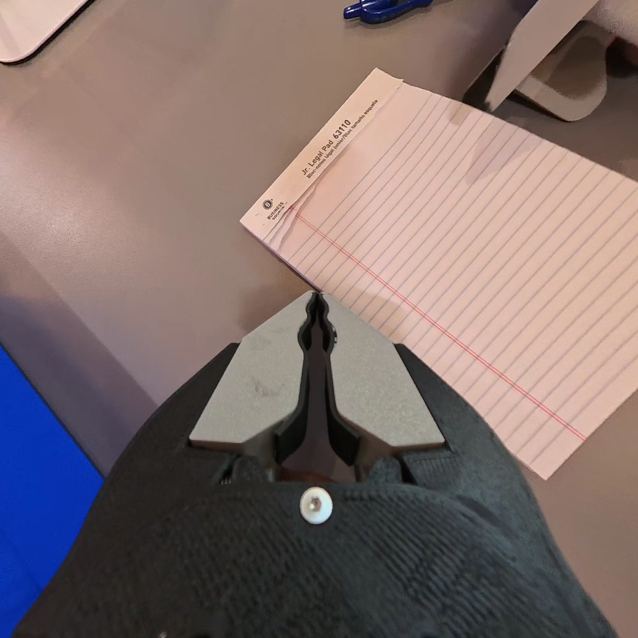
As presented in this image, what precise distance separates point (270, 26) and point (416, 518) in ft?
0.925

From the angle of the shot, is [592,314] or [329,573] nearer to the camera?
[329,573]

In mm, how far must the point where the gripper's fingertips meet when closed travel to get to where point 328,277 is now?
12

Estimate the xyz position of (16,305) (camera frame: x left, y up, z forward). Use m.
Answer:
(0.204, 0.009, 0.181)

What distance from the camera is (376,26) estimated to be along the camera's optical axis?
0.176m

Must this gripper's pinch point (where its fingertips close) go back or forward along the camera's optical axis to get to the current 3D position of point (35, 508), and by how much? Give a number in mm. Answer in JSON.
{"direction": "back", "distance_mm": 39}

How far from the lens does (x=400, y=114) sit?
0.164 metres

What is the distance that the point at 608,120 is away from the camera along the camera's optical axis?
147 millimetres

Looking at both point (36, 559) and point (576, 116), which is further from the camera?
point (576, 116)

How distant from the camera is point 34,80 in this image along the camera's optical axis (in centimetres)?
20.8

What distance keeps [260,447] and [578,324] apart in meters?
0.164

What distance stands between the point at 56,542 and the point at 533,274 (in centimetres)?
25.1

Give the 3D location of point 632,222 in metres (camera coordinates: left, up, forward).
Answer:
(-0.162, 0.050, 0.139)

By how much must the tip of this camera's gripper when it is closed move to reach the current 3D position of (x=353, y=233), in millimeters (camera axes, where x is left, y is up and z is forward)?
(-20, 36, 5)

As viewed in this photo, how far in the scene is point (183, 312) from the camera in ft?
0.541

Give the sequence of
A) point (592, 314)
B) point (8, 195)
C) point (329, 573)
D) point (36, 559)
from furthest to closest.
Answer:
point (8, 195), point (592, 314), point (36, 559), point (329, 573)

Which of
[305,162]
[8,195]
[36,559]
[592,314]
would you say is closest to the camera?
[36,559]

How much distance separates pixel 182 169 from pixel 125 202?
4.5cm

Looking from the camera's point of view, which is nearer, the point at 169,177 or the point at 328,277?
the point at 328,277

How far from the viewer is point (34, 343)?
0.175 meters

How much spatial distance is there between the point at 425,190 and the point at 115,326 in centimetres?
20.7

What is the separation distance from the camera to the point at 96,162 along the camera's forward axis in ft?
0.622

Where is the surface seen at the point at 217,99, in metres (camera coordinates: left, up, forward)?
(0.070, 0.151, 0.184)

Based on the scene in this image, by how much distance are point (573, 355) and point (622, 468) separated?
0.178 feet

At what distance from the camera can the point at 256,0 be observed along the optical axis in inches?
7.53

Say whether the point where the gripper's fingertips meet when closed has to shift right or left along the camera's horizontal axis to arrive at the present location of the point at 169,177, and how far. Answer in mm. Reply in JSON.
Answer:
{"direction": "left", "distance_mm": 100}

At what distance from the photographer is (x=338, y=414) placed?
0.234 ft
